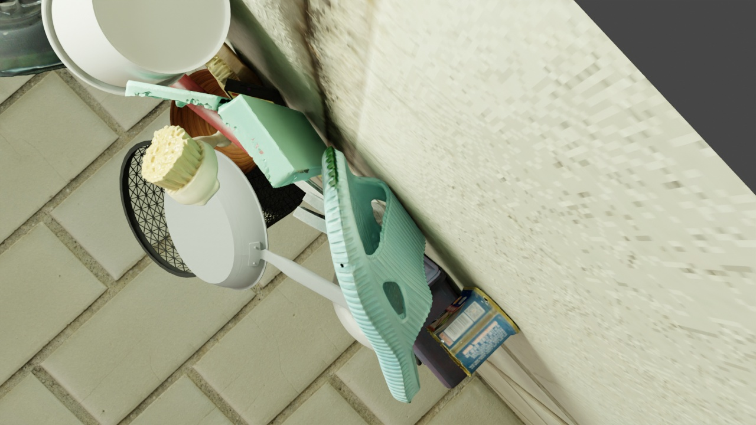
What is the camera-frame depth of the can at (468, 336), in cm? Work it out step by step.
Edge pixels: (445, 351), (497, 304)
Physical size across the line of sight ≈ 6.4 cm
Apparent size = √((497 - 445)² + (351 - 304)²) = 70 px
Focal length ≈ 540 px
Depth = focal length · physical size / apparent size = 540 · 6.4 / 70 = 49.4 cm
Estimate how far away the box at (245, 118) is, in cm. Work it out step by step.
Edge pixels: (132, 81), (297, 182)
Physical size across the line of sight ≈ 16.0 cm
Apparent size = √((297 - 132)² + (182 - 81)²) = 193 px
Depth = focal length · physical size / apparent size = 540 · 16.0 / 193 = 44.8 cm
